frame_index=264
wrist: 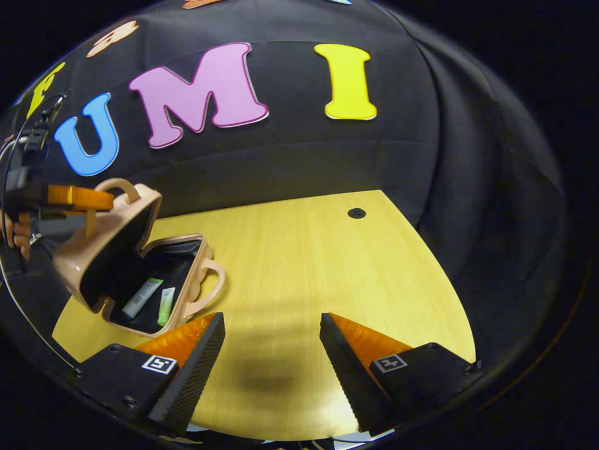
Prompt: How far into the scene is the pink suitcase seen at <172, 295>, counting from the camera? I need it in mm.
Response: ~369 mm

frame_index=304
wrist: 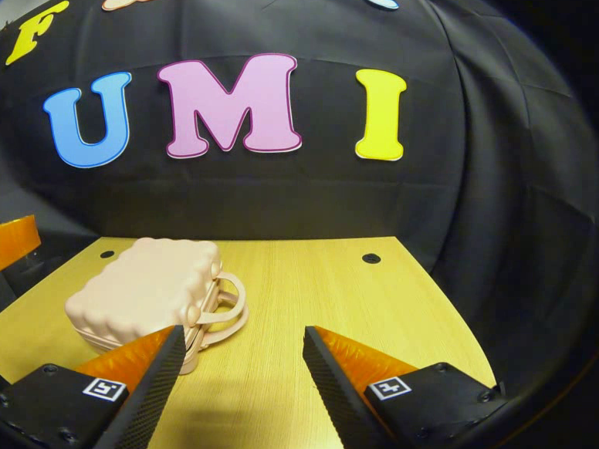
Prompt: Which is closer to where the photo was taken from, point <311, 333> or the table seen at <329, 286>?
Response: point <311, 333>

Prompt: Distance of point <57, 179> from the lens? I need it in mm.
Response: ~500 mm

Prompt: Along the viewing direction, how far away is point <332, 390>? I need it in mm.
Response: ~89 mm

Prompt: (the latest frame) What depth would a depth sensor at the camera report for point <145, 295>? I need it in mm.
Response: ~292 mm

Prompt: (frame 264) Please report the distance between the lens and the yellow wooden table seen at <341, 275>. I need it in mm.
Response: ~412 mm

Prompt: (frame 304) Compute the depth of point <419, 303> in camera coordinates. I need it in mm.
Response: ~511 mm

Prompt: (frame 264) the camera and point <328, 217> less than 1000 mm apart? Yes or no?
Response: yes

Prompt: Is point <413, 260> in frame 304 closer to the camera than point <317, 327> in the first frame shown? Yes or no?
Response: no

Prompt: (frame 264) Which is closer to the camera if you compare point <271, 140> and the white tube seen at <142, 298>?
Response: the white tube seen at <142, 298>

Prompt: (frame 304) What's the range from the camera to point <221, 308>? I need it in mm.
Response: ~482 mm

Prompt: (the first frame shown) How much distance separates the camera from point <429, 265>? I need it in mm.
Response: ~392 mm

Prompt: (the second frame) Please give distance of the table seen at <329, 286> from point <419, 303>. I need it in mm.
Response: ~231 mm

